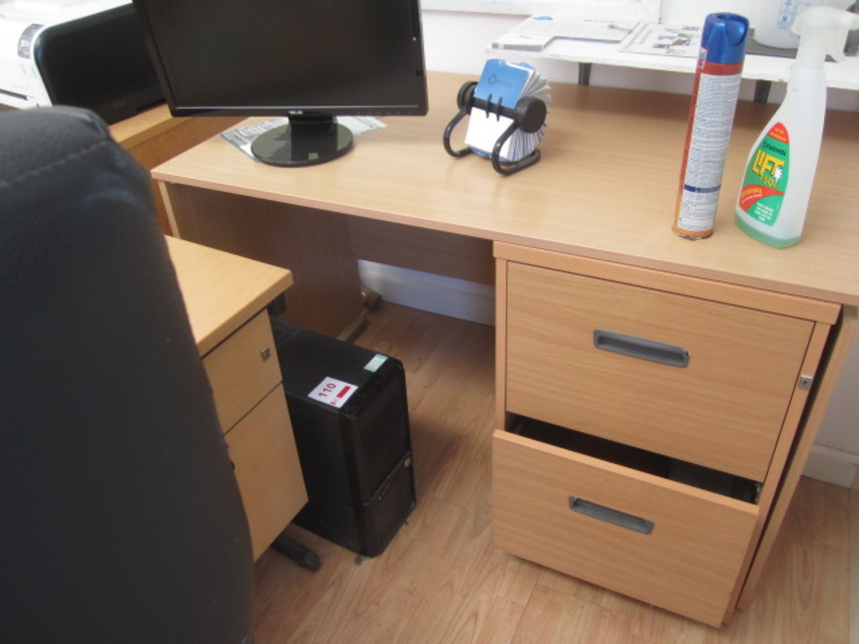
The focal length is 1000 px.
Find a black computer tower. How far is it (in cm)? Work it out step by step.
Position in the image: (348, 437)
Opposite edges: (321, 334), (377, 554)
Size in the image = sqrt((377 - 321)**2 + (554 - 334)**2) = 227 px
Actual size ~ 39.6 cm
Depth = focal length * actual size / size in the image = 1000 * 39.6 / 227 = 174.4 cm
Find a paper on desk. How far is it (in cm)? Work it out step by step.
Position in the image: (264, 126)
Opposite edges: (221, 135), (380, 121)
Size in the image = sqrt((380 - 221)**2 + (135 - 121)**2) = 160 px
Actual size ~ 28.8 cm
Depth = focal length * actual size / size in the image = 1000 * 28.8 / 160 = 180.0 cm
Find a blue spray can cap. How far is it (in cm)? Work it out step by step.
Position in the image: (725, 38)
Opposite edges: (722, 64), (728, 14)
Size in the image = sqrt((728 - 722)**2 + (64 - 14)**2) = 50 px
Actual size ~ 6.2 cm
Depth = focal length * actual size / size in the image = 1000 * 6.2 / 50 = 124.0 cm
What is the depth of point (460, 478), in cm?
198.6
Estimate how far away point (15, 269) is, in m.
0.813
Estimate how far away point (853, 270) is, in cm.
129.5
